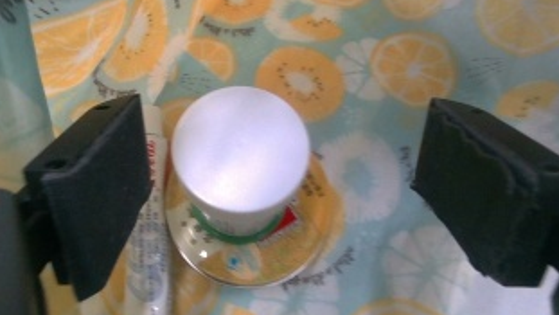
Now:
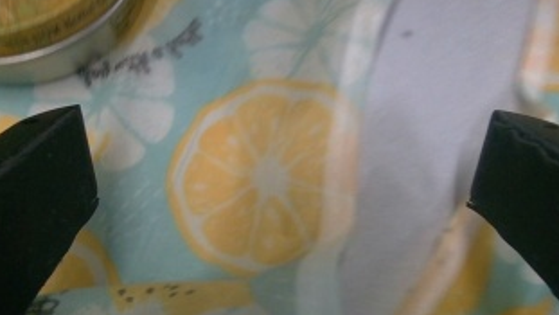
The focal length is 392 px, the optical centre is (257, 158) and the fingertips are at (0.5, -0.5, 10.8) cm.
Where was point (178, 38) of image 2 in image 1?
[340, 259]
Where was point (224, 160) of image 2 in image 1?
out of view
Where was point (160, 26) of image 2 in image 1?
[331, 253]
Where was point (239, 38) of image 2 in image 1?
[378, 262]
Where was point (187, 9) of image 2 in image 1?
[345, 239]
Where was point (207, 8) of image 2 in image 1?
[357, 237]
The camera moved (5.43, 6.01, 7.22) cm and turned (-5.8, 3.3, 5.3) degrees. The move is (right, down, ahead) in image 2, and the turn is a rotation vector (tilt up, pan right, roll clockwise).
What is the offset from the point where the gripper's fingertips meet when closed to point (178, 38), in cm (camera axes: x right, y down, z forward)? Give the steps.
In image 1: (340, 259)
Lens distortion: small
Without the rotation = (340, 259) rotated by (5.8, -3.3, -5.3) degrees = (322, 210)
Disparity in y = 210 - 38 = 172 px
Pixels from centre = 210 - 158 = 52 px
Depth = (focal length * move down - pixels from centre * move ahead) / disparity = (392 * 6.01 - 52 * 7.22) / 172 = (2355.92 - 375.44) / 172 = 1980.48 / 172 = 11.5 cm
Right of the camera = (x - centre x) * depth / focal length = (178 - 257) * 11.5 / 392 = -2.3 cm
Down from the camera = (y - centre y) * depth / focal length = (38 - 158) * 11.5 / 392 = -3.5 cm
Offset = (right, down, depth) - fingertips = (-2.3, -3.5, 11.5) - (0.5, -0.5, 10.8) = (-2.8, -3.0, 0.7) cm
Between the fingers? no
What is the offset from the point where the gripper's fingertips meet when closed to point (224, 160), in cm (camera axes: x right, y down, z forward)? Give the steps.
In image 1: out of view, so can't triangulate
Depth: about 10.4 cm
Right of the camera = (x - centre x) * depth / focal length = (224 - 257) * 10.4 / 392 = -0.9 cm
Down from the camera = (y - centre y) * depth / focal length = (160 - 158) * 10.4 / 392 = 0.1 cm
Offset = (right, down, depth) - fingertips = (-0.9, 0.1, 10.4) - (0.5, -0.5, 10.8) = (-1.4, 0.6, -0.4) cm
Between the fingers? yes
